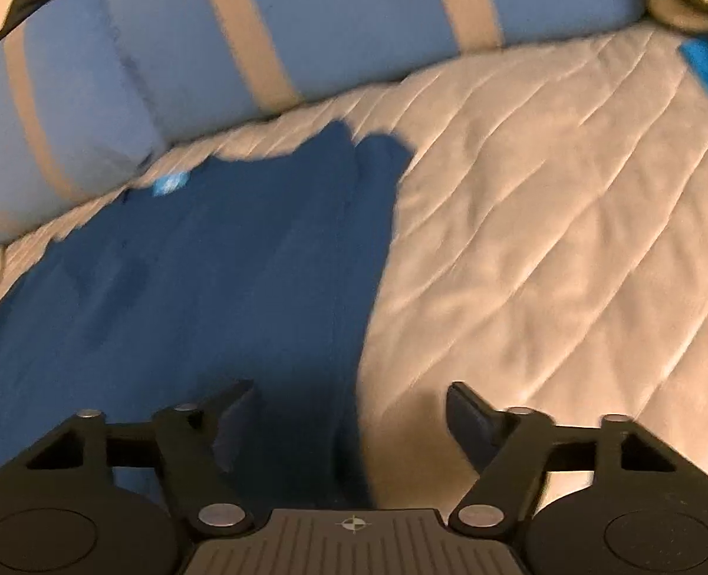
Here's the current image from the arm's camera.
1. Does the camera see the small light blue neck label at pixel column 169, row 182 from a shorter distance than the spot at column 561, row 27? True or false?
false
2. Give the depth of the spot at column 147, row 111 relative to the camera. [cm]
roughly 49.2 cm
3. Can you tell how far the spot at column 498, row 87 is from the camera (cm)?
roughly 30.7 cm
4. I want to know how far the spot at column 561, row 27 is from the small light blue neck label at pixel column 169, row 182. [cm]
roughly 42.1 cm
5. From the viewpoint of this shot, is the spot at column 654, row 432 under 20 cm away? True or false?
true
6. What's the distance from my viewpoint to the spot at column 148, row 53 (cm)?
roughly 42.6 cm
